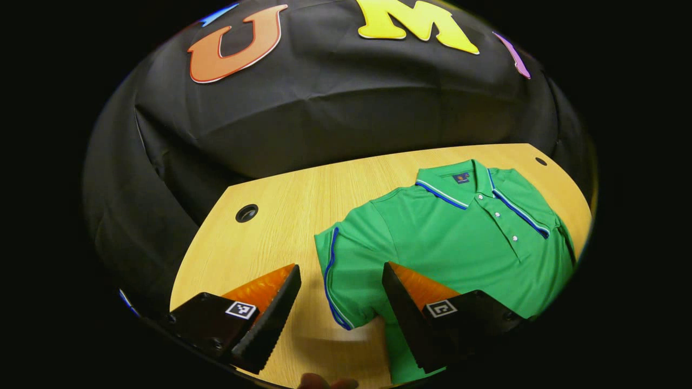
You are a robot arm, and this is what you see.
Looking at this photo, what's the depth of the surface at x=346, y=326? -> Roughly 116 millimeters.
Which is farther away in this picture, the light wooden tabletop @ x=270, y=227 or the surface at x=470, y=251? -> The light wooden tabletop @ x=270, y=227.
Estimate the distance that separates the light wooden tabletop @ x=270, y=227 and the surface at x=414, y=83. -> Roughly 425 millimeters.
How far from the camera would you say the surface at x=244, y=249 is? -> Roughly 215 millimeters.
How far is the surface at x=400, y=200 from where the picture was taken? -> Roughly 248 millimeters.
does the camera sit more than 70 millimeters from the surface at x=304, y=303
Return a boolean. -> True
Need to know the nearer one: the surface at x=414, y=83 or the surface at x=222, y=255. -> The surface at x=222, y=255.
